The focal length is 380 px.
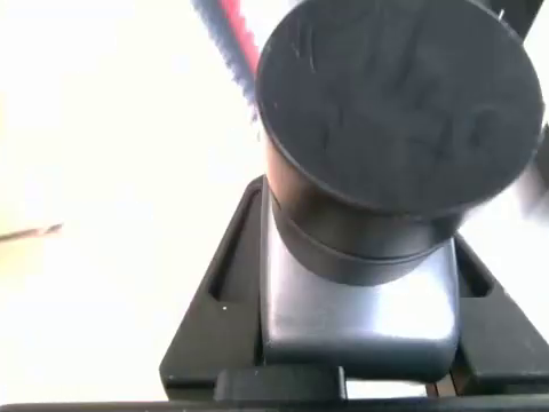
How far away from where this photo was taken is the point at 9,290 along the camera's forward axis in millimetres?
431

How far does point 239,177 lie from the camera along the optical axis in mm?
451

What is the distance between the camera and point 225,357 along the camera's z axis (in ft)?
0.23

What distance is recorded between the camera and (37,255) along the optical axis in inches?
18.97

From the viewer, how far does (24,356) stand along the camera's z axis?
0.41 m

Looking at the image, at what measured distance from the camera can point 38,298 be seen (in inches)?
18.06

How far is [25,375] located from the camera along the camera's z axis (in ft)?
1.33

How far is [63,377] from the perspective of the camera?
1.450 feet
